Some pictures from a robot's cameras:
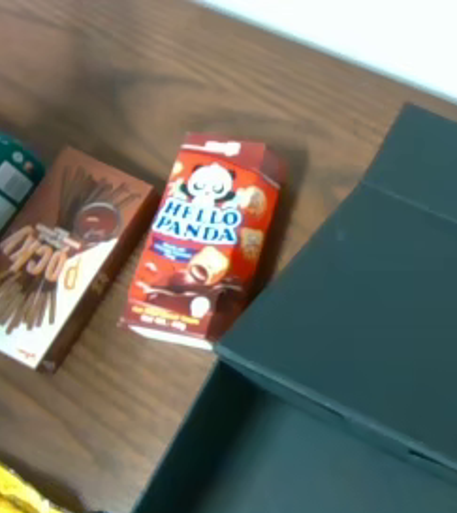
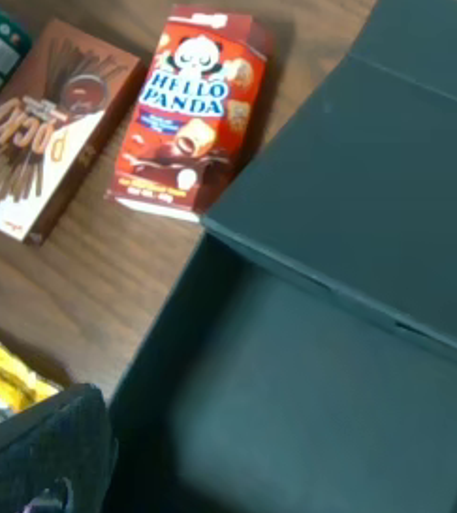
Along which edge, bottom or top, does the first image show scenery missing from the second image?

Top.

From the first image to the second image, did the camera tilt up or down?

Down.

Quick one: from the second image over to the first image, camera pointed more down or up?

Up.

